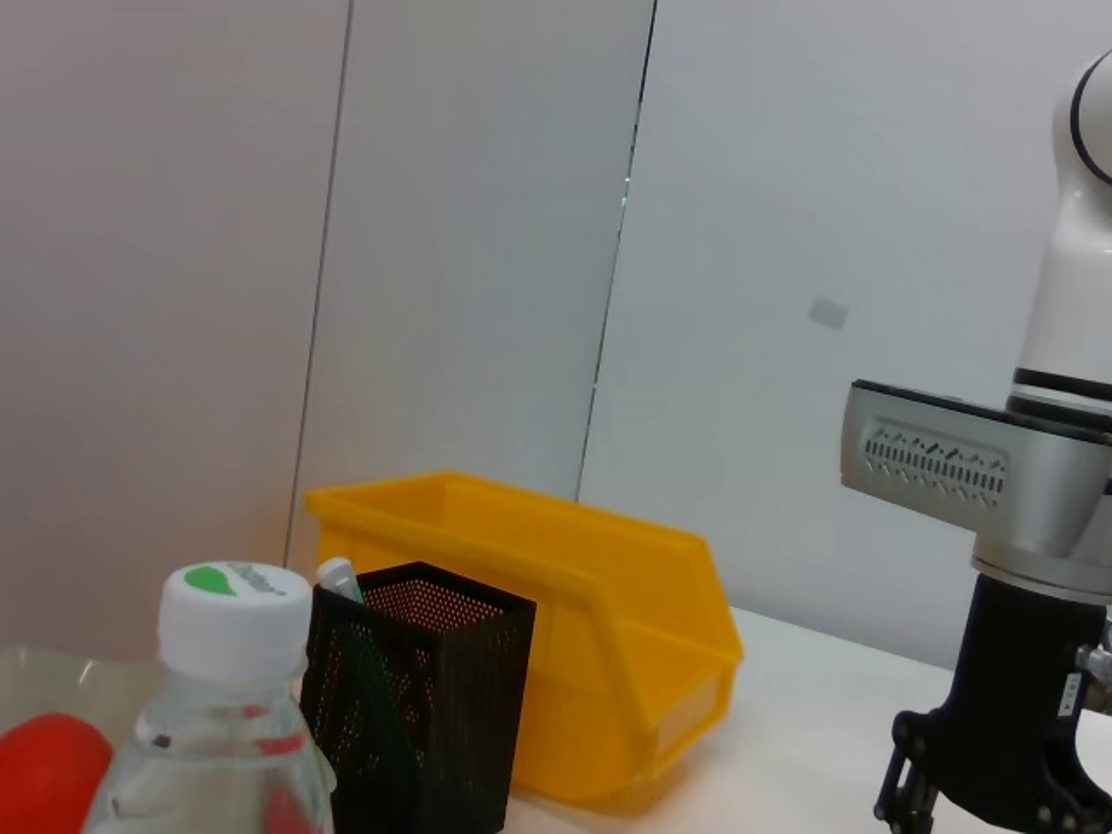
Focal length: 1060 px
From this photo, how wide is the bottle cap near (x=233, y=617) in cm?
~3.1 cm
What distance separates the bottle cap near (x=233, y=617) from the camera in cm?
~22.5 cm
